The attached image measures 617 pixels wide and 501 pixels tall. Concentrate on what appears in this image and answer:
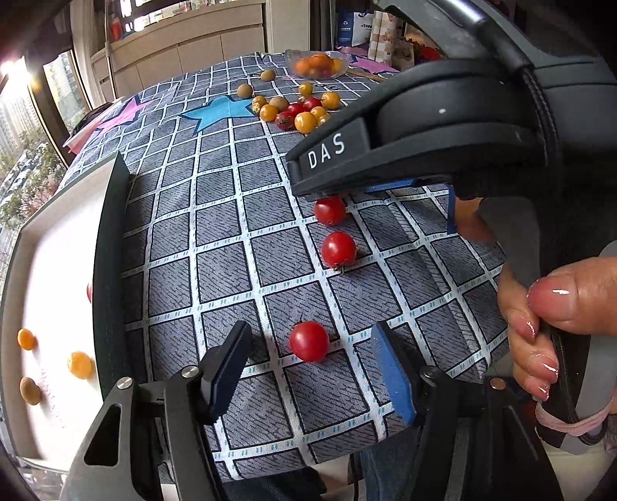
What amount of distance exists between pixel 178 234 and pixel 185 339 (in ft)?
0.263

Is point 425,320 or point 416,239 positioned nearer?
point 425,320

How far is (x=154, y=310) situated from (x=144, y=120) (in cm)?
36.1

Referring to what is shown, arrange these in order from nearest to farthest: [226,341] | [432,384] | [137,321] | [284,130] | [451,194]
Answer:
1. [432,384]
2. [226,341]
3. [137,321]
4. [451,194]
5. [284,130]

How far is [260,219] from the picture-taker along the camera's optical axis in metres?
0.163

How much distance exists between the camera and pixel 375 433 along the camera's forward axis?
0.095 m

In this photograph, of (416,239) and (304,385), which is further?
(416,239)

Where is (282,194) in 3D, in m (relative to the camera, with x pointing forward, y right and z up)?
(0.175, -0.022, 0.053)

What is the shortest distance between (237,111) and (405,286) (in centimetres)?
29.9

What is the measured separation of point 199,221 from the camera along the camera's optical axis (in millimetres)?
164

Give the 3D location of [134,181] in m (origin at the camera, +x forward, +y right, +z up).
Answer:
(0.194, -0.191, 0.088)

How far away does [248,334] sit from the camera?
0.363ft

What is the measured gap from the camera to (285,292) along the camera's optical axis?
136 mm

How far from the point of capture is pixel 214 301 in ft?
0.434

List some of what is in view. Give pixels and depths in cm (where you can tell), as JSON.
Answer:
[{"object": "grey-blue checked tablecloth", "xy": [216, 215], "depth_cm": 16.6}, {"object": "longan", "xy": [30, 391]}, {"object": "small red cherry tomato", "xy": [309, 341], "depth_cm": 10.7}]

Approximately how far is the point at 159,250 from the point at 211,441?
13.3cm

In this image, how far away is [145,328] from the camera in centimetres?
12.0

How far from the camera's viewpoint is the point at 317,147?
7.0cm
